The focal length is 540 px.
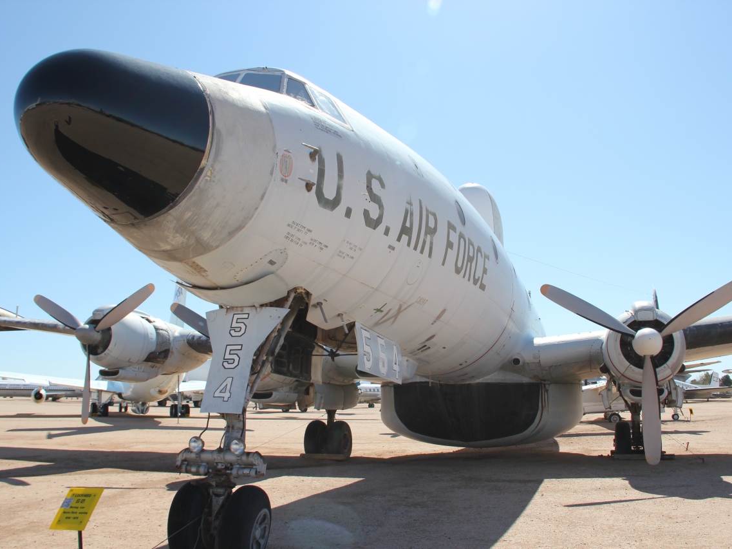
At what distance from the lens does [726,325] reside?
10.8 meters

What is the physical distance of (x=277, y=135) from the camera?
16.5 ft

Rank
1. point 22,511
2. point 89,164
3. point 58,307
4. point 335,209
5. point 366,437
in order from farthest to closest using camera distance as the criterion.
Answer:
1. point 366,437
2. point 58,307
3. point 22,511
4. point 335,209
5. point 89,164

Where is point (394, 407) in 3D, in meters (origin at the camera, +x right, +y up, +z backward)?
(0.64, -2.99, -12.20)

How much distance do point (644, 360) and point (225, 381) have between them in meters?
7.32

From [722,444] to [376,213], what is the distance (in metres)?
15.0

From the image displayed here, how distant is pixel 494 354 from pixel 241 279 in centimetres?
605

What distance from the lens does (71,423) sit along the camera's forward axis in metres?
26.1

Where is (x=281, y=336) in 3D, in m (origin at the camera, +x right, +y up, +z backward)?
(-0.89, -0.65, -5.68)

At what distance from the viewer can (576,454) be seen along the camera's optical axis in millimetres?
13895

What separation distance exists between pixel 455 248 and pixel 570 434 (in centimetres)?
1867

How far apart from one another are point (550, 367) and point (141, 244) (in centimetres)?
870

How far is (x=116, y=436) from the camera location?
19036 mm

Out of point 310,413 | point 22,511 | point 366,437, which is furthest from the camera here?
point 310,413

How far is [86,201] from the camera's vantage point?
4543 millimetres

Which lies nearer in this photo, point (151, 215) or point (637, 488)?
point (151, 215)

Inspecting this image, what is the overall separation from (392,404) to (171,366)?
6.11m

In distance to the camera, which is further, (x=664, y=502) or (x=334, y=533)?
(x=664, y=502)

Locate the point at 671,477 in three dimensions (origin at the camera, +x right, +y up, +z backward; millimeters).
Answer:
(5196, -3445, -9086)

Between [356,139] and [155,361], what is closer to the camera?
[356,139]

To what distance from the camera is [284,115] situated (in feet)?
17.2

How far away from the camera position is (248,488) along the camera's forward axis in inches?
187

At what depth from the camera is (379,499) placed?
295 inches
